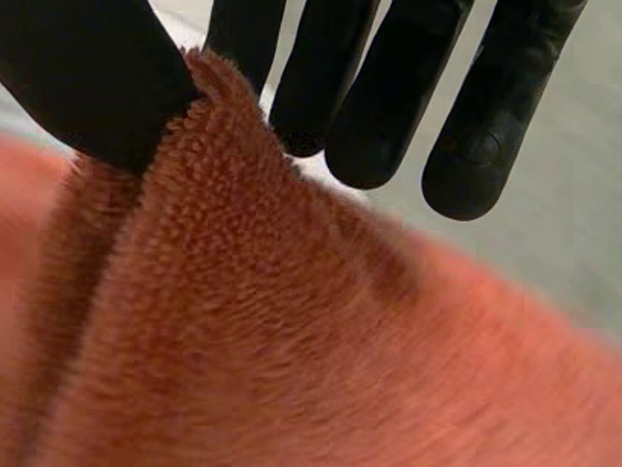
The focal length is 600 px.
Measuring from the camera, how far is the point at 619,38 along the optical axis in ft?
1.963

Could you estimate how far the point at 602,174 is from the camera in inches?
23.44

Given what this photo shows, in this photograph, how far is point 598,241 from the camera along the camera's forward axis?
0.592m

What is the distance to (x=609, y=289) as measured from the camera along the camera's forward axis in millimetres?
582

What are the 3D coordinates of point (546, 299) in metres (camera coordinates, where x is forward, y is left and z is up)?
(0.614, -0.233, -0.065)

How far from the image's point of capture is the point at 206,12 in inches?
32.44

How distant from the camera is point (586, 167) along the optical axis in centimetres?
60.5

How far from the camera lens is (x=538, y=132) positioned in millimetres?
635

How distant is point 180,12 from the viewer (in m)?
0.798

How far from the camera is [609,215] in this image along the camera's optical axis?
0.588 meters
